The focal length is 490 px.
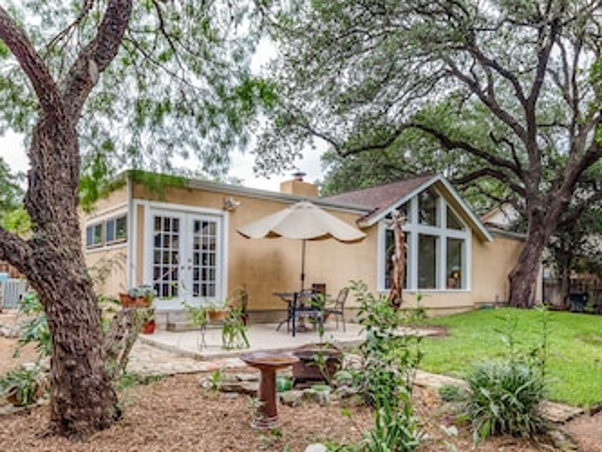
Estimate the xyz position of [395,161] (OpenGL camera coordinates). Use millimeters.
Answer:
(3104, 1997, -15721)

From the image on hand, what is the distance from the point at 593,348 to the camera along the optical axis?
274 inches

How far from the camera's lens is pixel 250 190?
9.35 m

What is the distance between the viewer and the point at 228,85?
20.6ft

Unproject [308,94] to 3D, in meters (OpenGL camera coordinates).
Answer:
(0.28, 3.12, -12.44)

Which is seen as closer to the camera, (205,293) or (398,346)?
(398,346)

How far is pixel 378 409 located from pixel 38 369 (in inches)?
130

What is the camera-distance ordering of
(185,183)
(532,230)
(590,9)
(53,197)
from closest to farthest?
1. (53,197)
2. (185,183)
3. (590,9)
4. (532,230)

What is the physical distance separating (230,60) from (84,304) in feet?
12.3

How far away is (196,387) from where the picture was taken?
15.5 ft

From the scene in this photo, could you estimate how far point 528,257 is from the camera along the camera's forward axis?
12923 millimetres

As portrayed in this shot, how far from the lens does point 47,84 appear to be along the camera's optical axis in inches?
149

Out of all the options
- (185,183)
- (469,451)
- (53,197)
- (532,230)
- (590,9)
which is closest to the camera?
(469,451)

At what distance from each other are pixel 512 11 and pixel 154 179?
25.5ft

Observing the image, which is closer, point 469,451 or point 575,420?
point 469,451

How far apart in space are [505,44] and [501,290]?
21.5 ft

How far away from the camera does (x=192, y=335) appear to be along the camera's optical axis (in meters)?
8.05

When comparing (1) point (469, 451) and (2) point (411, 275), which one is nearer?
(1) point (469, 451)

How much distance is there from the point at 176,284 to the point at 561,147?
1321 centimetres

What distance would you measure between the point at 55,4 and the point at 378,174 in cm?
1124

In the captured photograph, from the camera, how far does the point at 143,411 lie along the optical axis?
399cm

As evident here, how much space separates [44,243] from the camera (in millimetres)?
3625

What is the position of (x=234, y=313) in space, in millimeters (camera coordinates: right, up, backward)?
(-815, -1153, -6362)
